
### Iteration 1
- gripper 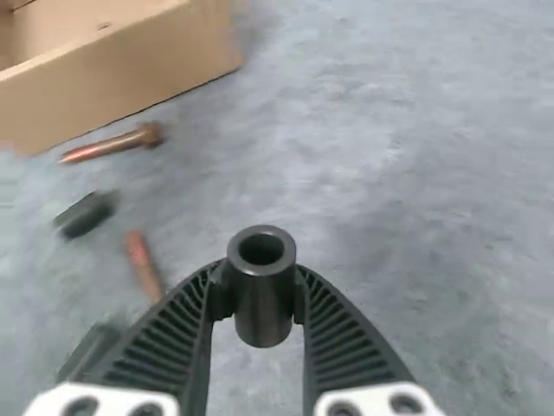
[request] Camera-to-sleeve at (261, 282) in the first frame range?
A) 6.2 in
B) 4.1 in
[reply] B)
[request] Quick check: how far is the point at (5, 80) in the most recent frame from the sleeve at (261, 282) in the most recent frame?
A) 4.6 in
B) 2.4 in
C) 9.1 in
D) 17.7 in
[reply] C)

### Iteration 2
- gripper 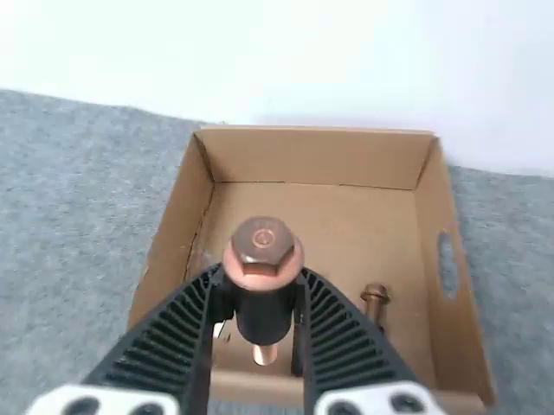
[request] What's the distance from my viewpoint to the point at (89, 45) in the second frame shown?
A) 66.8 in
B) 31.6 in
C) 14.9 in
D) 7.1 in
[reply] C)
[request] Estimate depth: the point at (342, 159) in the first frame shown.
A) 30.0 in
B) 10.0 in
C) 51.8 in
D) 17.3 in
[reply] B)
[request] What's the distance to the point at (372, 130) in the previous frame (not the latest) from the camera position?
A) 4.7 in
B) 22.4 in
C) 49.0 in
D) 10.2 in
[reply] D)
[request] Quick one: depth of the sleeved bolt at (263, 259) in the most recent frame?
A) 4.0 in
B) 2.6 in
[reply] A)
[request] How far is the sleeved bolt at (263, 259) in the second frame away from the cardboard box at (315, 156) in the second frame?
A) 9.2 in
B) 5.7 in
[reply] A)
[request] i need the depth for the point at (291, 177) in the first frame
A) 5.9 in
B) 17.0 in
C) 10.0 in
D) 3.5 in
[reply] C)
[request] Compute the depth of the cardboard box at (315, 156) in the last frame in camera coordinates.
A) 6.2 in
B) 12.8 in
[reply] B)
